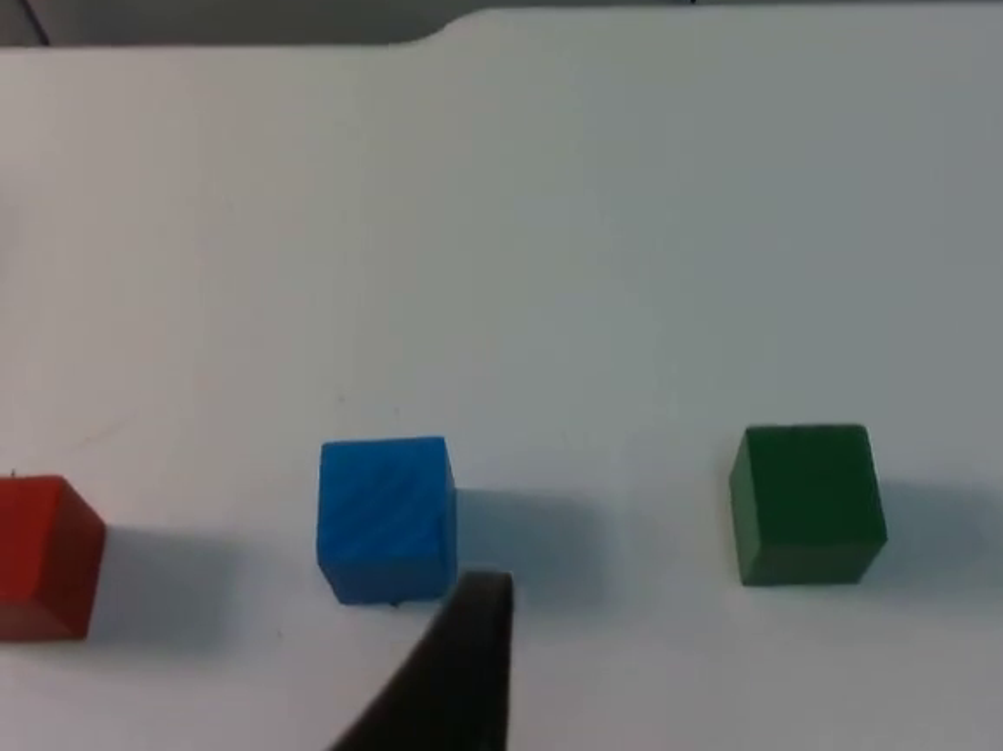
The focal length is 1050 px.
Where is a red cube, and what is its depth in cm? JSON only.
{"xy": [52, 535], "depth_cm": 40.7}
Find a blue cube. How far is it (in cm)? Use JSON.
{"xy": [387, 491], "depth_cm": 41.2}
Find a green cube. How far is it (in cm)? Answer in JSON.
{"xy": [804, 489], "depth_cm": 41.3}
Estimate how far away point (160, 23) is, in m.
0.67
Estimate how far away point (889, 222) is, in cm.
54.5
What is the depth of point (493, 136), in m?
0.58
